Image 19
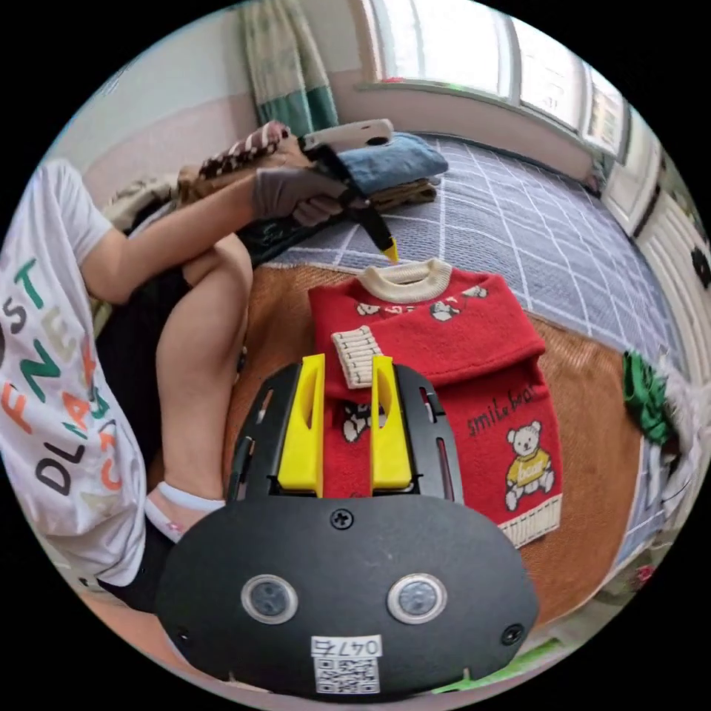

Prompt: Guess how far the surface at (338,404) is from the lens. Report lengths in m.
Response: 0.290 metres.

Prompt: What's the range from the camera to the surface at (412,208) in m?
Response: 0.495 metres.

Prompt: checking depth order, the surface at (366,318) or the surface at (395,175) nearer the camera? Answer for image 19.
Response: The surface at (366,318).

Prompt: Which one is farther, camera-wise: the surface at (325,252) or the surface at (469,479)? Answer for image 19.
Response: The surface at (325,252).

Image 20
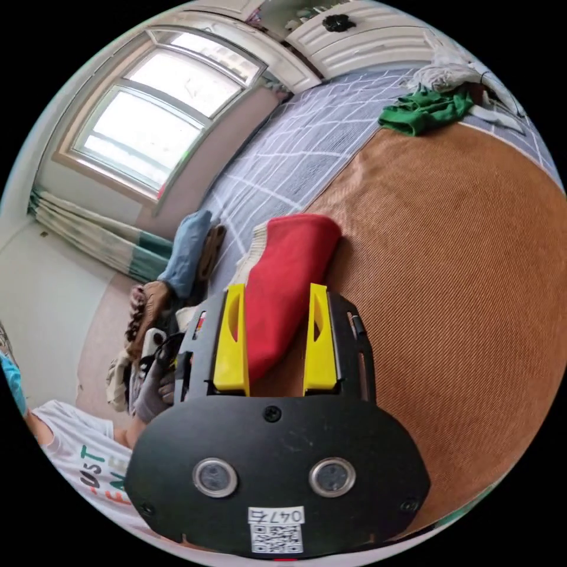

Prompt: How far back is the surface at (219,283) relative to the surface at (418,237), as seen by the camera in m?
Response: 0.371 metres.

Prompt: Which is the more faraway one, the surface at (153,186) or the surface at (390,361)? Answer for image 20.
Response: The surface at (153,186).

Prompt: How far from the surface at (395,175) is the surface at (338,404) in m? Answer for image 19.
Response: 0.550 metres.

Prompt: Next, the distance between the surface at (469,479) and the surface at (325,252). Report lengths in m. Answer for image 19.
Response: 0.506 metres.

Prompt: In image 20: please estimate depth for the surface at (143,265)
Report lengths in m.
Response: 1.420 metres.

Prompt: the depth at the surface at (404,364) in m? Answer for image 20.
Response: 0.169 metres.

